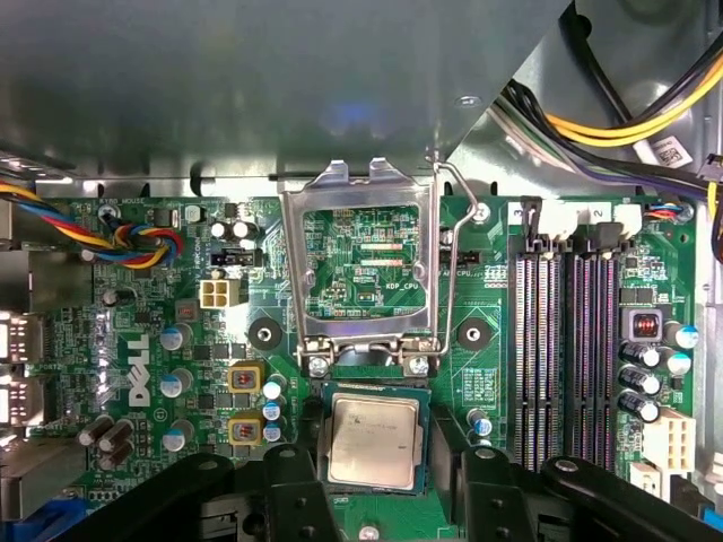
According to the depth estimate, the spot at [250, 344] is 0.16 meters from the camera.
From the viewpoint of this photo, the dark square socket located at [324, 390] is 0.16 meters away.
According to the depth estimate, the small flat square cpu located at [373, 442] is 0.16 meters from the camera.
